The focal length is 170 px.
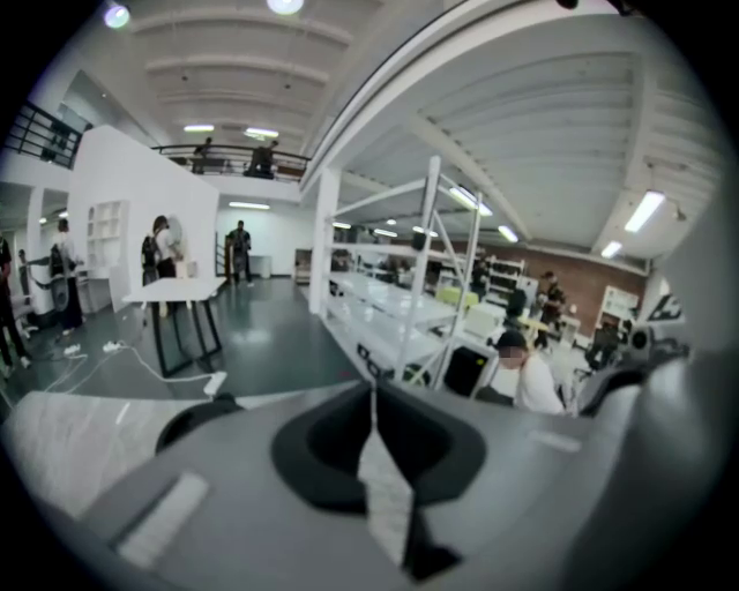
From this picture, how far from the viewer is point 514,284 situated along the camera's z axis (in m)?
4.565

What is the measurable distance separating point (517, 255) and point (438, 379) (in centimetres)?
564.2

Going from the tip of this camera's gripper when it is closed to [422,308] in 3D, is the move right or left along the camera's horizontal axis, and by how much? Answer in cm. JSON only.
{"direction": "right", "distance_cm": 37.7}

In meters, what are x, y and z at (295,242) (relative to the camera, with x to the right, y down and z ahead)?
(-2.575, -1.812, 5.422)

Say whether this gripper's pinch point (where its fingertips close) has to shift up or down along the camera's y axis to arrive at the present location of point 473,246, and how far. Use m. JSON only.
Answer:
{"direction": "up", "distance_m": 0.443}

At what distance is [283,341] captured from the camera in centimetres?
188.1

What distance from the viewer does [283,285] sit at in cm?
446.1

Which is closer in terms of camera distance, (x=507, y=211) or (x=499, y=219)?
(x=507, y=211)

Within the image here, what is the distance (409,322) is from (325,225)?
83.37 inches

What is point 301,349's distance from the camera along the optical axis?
5.893 feet

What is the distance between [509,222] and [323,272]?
4.401 meters

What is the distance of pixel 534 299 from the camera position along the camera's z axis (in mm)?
3995

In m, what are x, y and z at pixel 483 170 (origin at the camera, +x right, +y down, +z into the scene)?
(1.619, -1.849, 1.948)

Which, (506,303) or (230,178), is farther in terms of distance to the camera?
(506,303)

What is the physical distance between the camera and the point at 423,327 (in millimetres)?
2803

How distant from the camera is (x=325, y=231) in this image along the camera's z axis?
2516 millimetres

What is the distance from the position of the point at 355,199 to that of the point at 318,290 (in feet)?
9.996

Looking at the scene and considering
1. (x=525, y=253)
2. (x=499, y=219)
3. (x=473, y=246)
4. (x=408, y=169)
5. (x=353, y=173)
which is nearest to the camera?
(x=473, y=246)

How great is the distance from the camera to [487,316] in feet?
4.799

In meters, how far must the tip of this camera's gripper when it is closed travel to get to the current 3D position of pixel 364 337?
1.441

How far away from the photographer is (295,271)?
5.591 m

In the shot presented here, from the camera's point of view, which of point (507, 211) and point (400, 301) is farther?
point (507, 211)

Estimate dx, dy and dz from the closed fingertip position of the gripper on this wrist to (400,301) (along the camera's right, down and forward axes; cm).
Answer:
(22.5, -1.2, 131.9)

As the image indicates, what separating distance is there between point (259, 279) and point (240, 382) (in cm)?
437.5

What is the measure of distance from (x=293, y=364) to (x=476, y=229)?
197.2cm

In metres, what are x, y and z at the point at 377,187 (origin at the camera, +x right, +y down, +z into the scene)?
(0.103, -2.242, 3.219)

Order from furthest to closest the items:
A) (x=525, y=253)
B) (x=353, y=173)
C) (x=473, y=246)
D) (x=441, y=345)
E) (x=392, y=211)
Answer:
(x=525, y=253), (x=353, y=173), (x=392, y=211), (x=441, y=345), (x=473, y=246)
